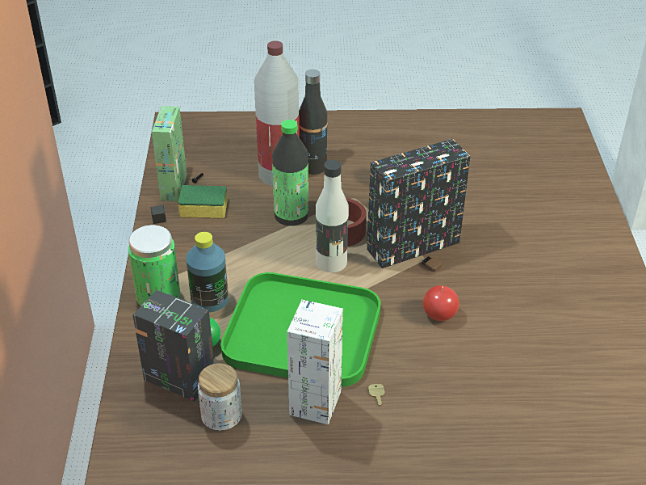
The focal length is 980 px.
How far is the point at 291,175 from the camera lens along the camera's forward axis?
1885 millimetres

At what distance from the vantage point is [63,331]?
2389mm

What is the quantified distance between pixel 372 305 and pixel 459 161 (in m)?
0.307

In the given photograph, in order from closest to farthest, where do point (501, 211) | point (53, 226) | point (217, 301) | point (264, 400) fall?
point (264, 400) < point (217, 301) < point (501, 211) < point (53, 226)

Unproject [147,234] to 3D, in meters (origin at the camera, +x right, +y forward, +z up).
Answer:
(-0.309, 1.726, 0.015)

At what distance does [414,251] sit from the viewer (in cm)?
188.5

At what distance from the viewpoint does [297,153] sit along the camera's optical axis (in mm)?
1866

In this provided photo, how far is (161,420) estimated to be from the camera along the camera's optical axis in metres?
1.595

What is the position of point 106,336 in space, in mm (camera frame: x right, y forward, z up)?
(-598, 2717, -260)

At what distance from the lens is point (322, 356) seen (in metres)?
1.488

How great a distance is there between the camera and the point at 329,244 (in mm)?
1818

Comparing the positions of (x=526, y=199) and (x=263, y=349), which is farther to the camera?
(x=526, y=199)

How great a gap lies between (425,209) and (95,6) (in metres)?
2.777

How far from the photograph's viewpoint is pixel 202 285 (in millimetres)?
1739

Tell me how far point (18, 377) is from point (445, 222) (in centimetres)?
92.2

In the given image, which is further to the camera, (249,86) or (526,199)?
(249,86)

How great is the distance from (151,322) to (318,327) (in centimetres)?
27.1
